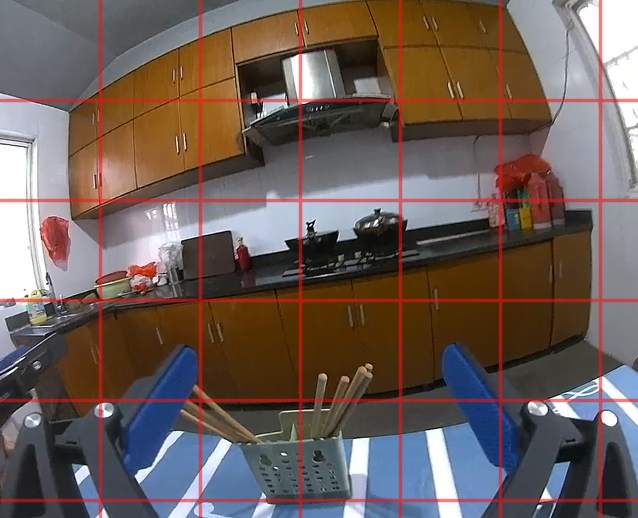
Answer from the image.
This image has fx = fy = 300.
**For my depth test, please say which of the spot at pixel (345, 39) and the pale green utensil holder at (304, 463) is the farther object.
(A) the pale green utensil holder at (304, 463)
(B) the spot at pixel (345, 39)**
B

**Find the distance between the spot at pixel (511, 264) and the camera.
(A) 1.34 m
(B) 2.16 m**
A

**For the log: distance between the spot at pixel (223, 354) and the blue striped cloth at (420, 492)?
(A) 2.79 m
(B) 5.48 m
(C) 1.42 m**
C

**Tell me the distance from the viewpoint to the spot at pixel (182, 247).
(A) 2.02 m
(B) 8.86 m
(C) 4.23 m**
A

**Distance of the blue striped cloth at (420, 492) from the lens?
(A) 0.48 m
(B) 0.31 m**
B

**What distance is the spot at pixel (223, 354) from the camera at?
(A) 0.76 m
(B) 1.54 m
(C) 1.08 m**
B

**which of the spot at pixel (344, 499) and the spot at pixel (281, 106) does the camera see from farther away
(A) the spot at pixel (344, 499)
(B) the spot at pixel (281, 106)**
B

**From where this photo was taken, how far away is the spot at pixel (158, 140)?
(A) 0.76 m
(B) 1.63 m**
B

